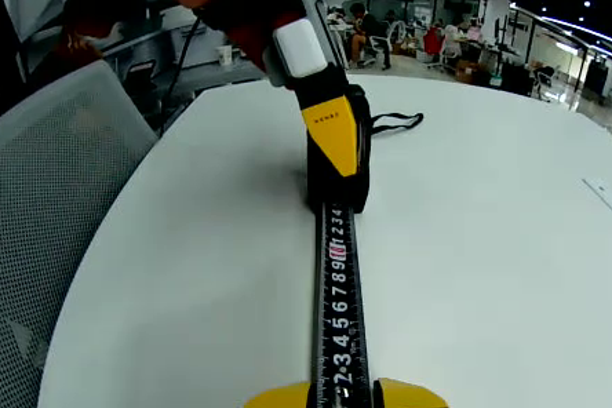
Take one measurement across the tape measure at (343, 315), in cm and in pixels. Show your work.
Real span ≈ 2.2 cm
Edges: (316, 317), (361, 315)
Span in the image = √((361 − 316)² + (317 − 315)²) = 45 px
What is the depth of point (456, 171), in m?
0.28
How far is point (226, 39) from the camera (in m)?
0.94
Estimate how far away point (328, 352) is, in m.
0.12
